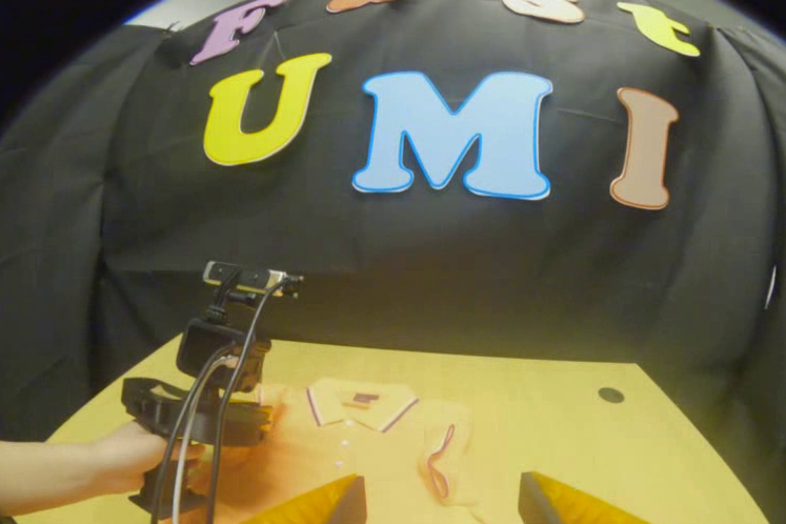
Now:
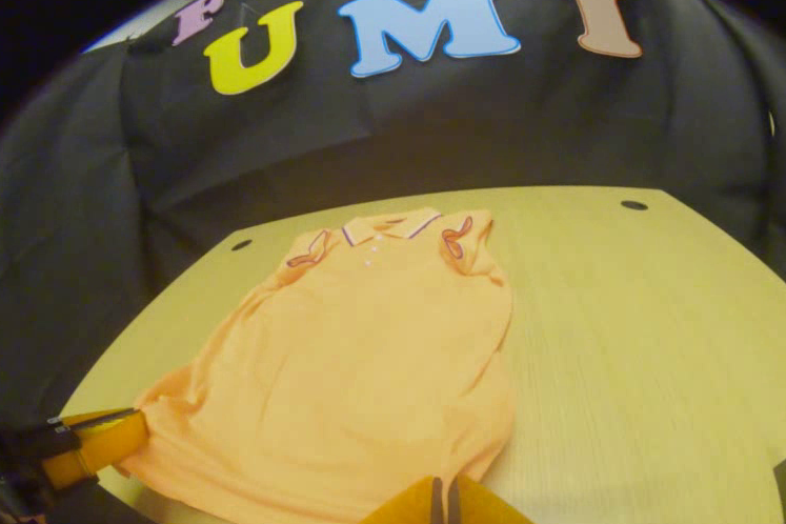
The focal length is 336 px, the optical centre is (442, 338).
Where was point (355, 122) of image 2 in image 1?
[341, 249]
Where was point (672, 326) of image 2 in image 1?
out of view
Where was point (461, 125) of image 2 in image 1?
[455, 281]
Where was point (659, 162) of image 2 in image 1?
[645, 336]
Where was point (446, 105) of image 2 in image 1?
[446, 254]
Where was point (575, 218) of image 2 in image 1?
[555, 416]
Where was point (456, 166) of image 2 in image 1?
[437, 325]
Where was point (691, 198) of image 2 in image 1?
[667, 372]
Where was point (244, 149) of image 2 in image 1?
[215, 241]
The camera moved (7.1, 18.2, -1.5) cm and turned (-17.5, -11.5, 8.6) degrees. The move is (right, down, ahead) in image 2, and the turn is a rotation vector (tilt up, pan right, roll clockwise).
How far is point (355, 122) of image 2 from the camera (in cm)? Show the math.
Match in image 1: (341, 249)
Lens distortion: too large to triangulate
Depth ≈ 55.7 cm
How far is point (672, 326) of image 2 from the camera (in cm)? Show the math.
Match in image 1: out of view, so can't triangulate
Depth ≈ 28.0 cm
